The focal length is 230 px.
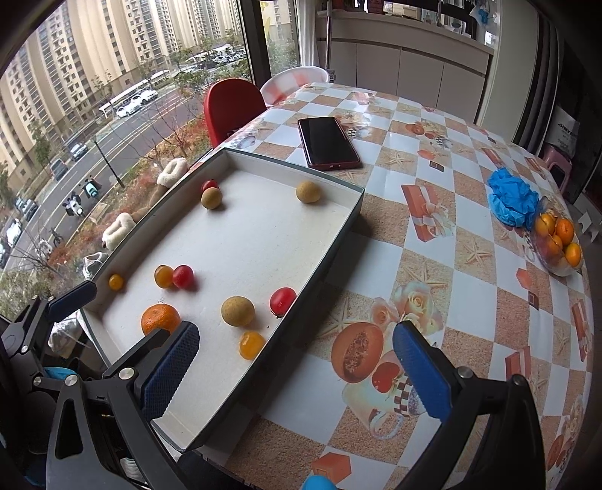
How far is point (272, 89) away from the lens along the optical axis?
1077 mm

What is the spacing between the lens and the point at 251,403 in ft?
0.521

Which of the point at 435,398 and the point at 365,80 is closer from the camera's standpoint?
the point at 435,398

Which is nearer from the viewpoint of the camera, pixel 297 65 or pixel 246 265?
pixel 246 265

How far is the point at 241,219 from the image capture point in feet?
0.852

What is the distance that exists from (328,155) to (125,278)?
317mm

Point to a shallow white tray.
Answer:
[331,241]

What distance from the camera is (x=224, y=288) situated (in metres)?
0.213

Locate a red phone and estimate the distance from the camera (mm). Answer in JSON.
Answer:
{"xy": [328, 142], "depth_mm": 326}

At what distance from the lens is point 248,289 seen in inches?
8.31

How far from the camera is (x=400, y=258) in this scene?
0.218 m

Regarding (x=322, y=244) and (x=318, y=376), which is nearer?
(x=318, y=376)

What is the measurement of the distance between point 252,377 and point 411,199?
0.266 m

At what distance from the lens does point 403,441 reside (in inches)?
5.01

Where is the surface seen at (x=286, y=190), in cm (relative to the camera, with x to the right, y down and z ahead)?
(-1.1, -8.4, 28.0)

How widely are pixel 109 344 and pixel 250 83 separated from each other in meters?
1.085

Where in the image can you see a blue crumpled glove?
(512, 200)

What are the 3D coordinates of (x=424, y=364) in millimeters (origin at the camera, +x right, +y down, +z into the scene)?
(51, 42, 73)

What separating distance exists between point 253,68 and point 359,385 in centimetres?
147.3

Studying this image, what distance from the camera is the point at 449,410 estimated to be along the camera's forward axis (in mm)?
51
